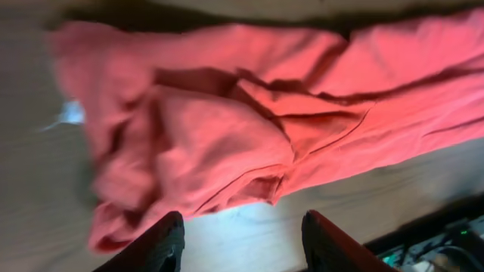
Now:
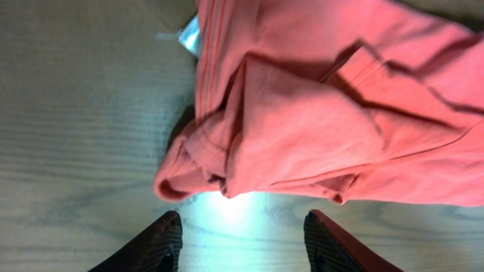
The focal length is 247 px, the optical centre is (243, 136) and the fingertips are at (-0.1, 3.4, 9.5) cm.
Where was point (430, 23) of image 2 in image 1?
[302, 38]
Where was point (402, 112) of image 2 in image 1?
[302, 115]
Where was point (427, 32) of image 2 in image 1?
[301, 47]
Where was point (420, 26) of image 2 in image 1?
[291, 43]
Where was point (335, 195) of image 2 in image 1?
[266, 201]
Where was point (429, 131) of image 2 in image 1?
[331, 124]
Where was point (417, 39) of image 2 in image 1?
[294, 56]
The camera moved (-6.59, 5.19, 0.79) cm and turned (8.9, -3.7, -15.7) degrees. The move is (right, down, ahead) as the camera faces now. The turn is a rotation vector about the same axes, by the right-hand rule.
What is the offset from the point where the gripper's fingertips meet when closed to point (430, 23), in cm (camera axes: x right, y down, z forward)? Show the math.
Match in image 1: (302, 38)
Lens distortion: small
Without the rotation = (302, 38) rotated by (-8.9, 3.7, 15.7) degrees = (335, 99)
Shift in x = 335 - 430 = -95 px
Pixels from centre = 335 - 243 = 92 px
Depth = (focal length * move right - pixels from centre * move ahead) / shift = (247 * (-6.59) - 92 * 0.79) / (-95) = (-1627.73 - 72.68) / (-95) = -1700.41 / (-95) = 17.9 cm
Right of the camera ≈ 13.8 cm
Down from the camera ≈ -8.3 cm
Offset = (right, down, depth) - fingertips = (13.8, -8.3, 17.9) - (-0.1, 3.4, 9.5) = (13.9, -11.7, 8.4) cm
Between the fingers? no
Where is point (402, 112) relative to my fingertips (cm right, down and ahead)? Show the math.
Match in image 1: (302, 115)
Lens distortion: small
Without the rotation = (302, 115) rotated by (-8.9, 3.7, 15.7) degrees = (318, 172)
Shift in x = 318 - 402 = -84 px
Pixels from centre = 318 - 243 = 75 px
Depth = (focal length * move right - pixels from centre * move ahead) / shift = (247 * (-6.59) - 75 * 0.79) / (-84) = (-1627.73 - 59.25) / (-84) = -1686.98 / (-84) = 20.1 cm
Right of the camera ≈ 13.1 cm
Down from the camera ≈ -2.0 cm
Offset = (right, down, depth) - fingertips = (13.1, -2.0, 20.1) - (-0.1, 3.4, 9.5) = (13.2, -5.4, 10.6) cm
Between the fingers? no
